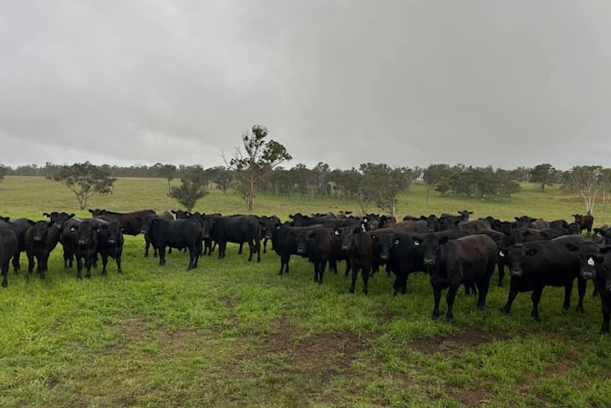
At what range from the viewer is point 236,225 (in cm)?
1584

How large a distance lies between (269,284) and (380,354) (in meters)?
5.25

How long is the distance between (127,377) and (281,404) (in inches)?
97.3

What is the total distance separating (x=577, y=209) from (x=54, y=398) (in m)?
69.6

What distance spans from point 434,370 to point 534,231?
29.0ft

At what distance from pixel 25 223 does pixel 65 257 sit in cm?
180

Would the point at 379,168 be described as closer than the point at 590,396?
No

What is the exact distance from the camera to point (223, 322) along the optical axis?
26.6ft

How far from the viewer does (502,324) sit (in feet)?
26.0

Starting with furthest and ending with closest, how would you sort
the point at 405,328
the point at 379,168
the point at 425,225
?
the point at 379,168 → the point at 425,225 → the point at 405,328

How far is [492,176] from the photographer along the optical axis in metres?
73.3

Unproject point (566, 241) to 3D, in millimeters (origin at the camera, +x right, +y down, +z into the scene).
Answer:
(6473, 925, 9266)

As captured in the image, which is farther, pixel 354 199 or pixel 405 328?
pixel 354 199

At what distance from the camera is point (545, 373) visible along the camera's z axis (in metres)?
5.96

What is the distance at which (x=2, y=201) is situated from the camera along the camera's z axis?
5272 cm

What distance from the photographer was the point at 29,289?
9773 mm

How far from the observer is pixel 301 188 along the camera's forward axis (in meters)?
72.1

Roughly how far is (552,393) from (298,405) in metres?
3.65

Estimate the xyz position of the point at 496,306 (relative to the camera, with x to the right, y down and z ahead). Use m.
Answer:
(4.65, 2.51, 9.11)

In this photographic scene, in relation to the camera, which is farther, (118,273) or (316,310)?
(118,273)

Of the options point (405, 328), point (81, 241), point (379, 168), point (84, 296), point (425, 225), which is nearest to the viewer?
point (405, 328)

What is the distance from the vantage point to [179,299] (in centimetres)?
948

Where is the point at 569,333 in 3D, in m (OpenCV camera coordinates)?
(5.32, 2.61, 7.51)
